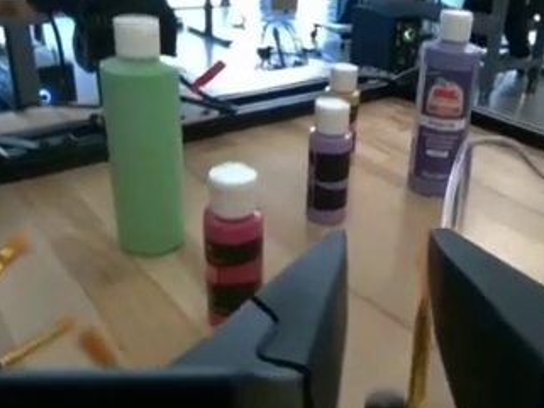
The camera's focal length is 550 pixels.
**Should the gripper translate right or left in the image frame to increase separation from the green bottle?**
Right.

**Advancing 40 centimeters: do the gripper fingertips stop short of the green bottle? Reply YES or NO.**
NO.

